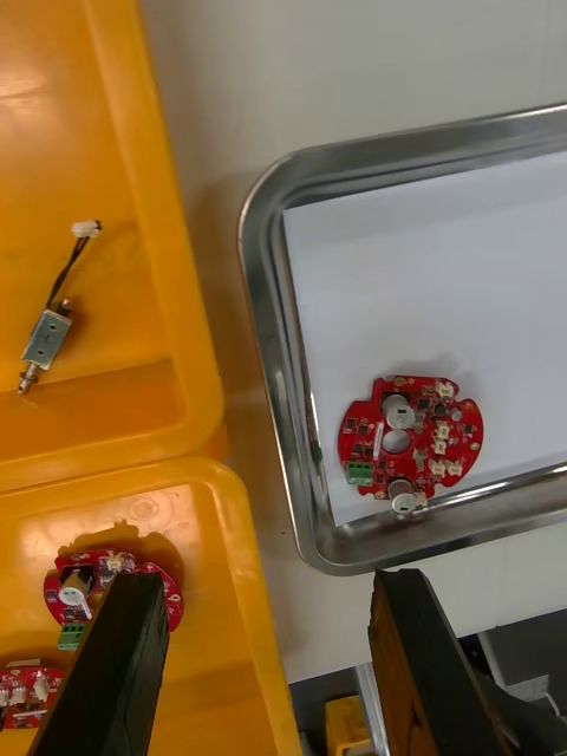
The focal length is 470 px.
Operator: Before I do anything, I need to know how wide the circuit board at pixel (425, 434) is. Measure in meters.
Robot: 0.091
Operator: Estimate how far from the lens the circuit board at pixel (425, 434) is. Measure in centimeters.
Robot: 28.9
